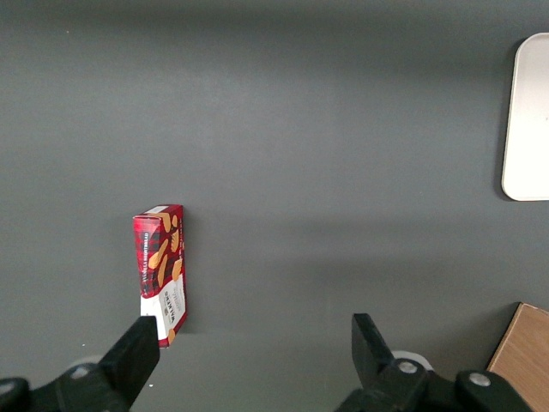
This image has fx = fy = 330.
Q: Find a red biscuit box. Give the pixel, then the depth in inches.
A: column 161, row 267, 18.6 inches
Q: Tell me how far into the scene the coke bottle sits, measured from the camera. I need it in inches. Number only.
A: Coke bottle not visible.
